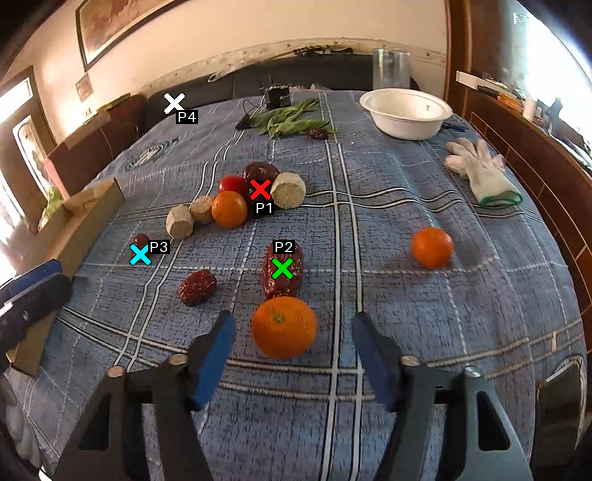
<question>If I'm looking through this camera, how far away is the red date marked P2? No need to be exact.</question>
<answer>About 14cm</answer>
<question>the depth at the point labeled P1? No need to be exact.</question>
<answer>About 20cm</answer>
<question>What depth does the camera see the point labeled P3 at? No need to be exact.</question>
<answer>About 18cm</answer>
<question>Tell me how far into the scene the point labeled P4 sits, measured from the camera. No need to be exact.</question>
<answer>About 115cm</answer>
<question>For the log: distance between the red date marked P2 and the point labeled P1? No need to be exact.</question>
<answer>About 9cm</answer>
